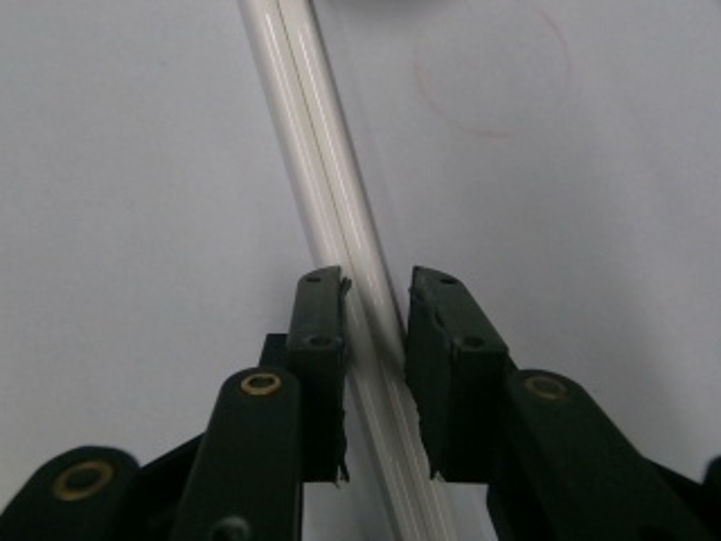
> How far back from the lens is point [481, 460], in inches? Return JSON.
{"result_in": 2.8}
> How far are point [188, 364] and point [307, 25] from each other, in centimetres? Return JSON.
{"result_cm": 7.6}
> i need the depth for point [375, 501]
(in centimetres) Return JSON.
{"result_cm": 9.1}
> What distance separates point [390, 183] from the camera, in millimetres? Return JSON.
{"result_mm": 113}
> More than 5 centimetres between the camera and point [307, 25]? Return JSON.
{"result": true}
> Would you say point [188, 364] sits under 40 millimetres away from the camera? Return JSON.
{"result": false}
